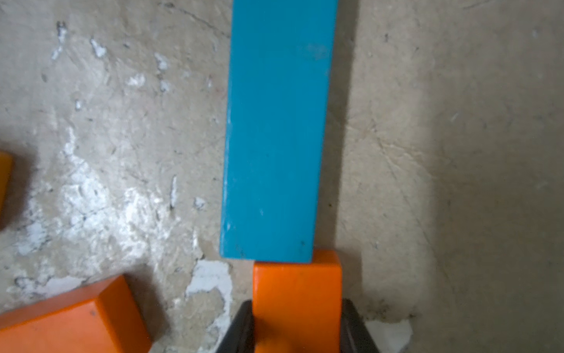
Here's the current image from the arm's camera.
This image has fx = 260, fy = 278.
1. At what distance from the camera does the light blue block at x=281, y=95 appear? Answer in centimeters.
about 7 cm
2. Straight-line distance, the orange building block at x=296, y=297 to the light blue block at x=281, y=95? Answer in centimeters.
about 6 cm
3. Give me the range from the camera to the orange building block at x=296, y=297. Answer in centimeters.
about 8 cm
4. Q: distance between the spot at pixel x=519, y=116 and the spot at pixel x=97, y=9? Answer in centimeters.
about 15 cm
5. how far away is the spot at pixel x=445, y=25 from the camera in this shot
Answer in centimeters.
about 9 cm
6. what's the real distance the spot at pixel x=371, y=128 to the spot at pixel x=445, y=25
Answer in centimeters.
about 4 cm
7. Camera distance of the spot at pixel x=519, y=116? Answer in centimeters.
about 9 cm
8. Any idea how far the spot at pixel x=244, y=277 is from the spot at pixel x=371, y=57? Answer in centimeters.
about 9 cm
